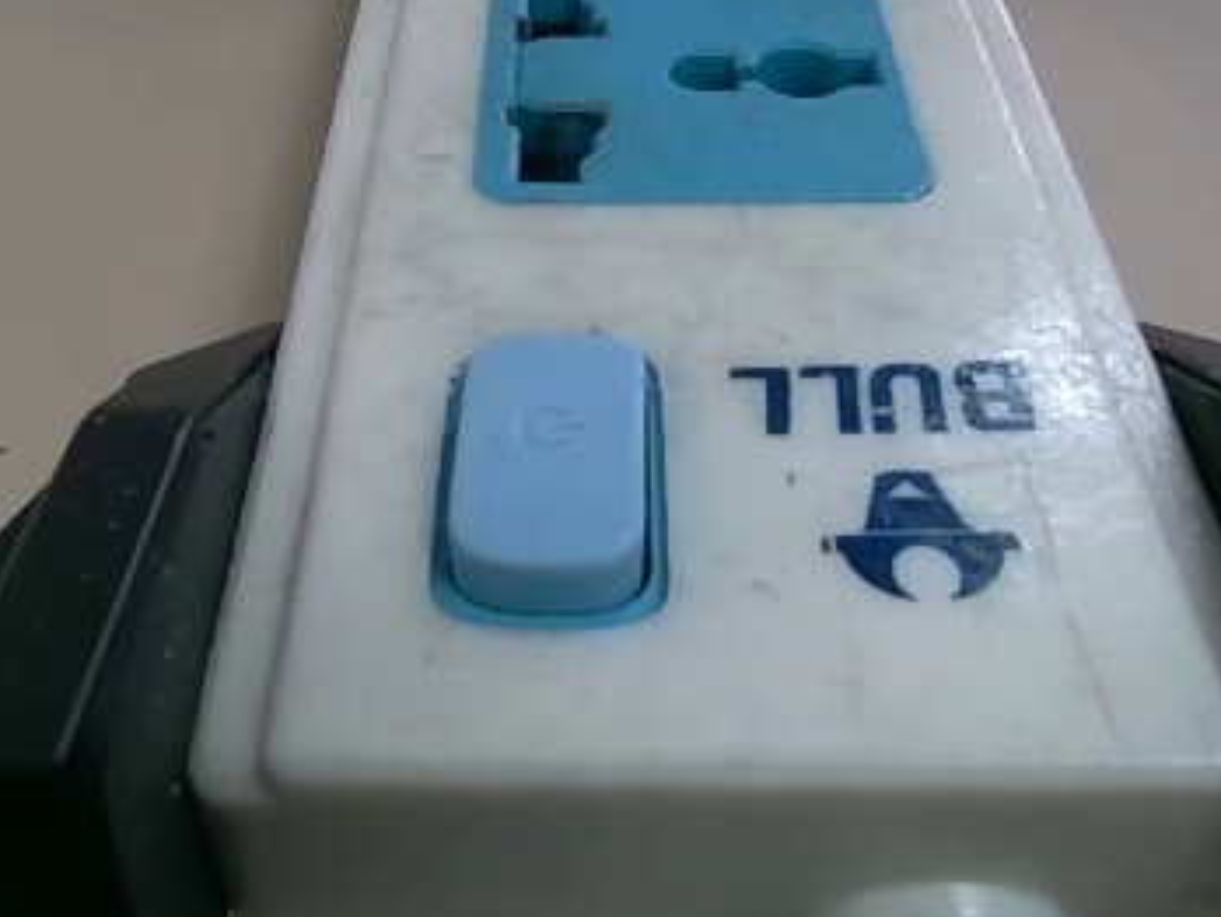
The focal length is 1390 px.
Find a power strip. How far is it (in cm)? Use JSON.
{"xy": [739, 631], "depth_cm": 7.1}
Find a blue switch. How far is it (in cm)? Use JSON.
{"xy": [551, 484], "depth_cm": 7.4}
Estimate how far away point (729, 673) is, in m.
0.070
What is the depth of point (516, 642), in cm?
7.0
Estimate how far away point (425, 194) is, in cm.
9.9
